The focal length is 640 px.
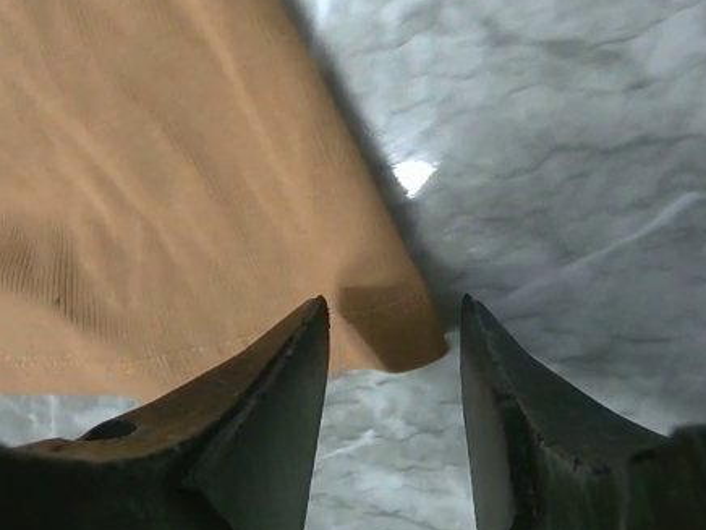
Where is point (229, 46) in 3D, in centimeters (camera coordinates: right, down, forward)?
(-2.7, -4.8, 14.1)

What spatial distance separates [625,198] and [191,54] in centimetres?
10.2

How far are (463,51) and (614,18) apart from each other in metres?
0.03

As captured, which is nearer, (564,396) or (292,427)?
(564,396)

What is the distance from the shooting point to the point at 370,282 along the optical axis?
151mm

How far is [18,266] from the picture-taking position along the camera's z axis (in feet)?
0.67

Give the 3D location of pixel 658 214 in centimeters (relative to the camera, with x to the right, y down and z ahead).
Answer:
(6.1, -1.0, 12.1)

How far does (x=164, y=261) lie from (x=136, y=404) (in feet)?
0.20

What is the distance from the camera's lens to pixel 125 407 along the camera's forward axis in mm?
223

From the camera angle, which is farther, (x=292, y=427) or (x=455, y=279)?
(x=455, y=279)

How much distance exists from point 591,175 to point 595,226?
0.01 m

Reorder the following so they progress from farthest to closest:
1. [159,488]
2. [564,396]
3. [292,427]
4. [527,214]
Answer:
[527,214] → [292,427] → [564,396] → [159,488]

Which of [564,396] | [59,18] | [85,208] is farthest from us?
[85,208]

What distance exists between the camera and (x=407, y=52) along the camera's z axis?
0.13 meters

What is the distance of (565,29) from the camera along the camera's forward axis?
0.374 feet

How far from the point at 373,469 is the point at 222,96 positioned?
11.1 cm

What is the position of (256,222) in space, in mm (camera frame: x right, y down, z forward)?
(-24, -11, 161)

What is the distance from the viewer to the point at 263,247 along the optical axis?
0.536 ft

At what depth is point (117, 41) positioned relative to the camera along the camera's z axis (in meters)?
0.16

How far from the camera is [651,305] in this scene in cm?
12.9

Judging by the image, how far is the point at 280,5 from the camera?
13.6cm

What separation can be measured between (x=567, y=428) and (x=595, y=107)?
0.227ft

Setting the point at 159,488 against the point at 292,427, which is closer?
the point at 159,488
